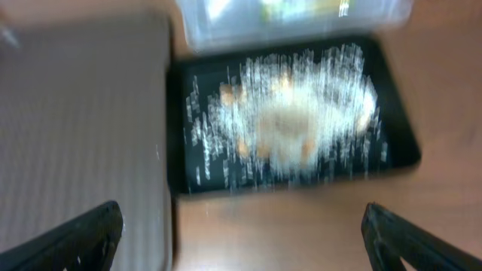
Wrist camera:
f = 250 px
1. I need to point straight at the shallow black tray near x=206, y=68. How much left/right, how much up/down?
Left 5 cm, up 1 cm
